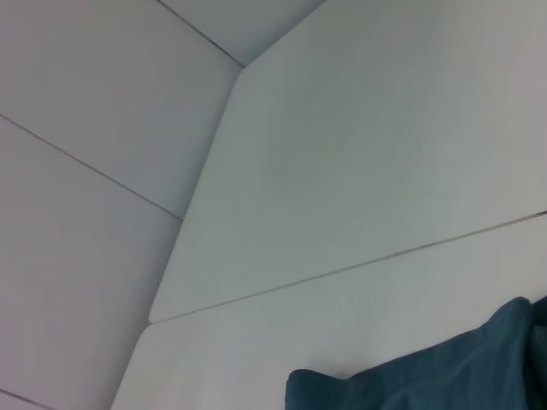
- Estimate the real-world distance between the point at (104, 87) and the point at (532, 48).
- 714 mm
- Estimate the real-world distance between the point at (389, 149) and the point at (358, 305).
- 188 mm
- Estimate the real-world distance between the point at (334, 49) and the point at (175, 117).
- 343 mm
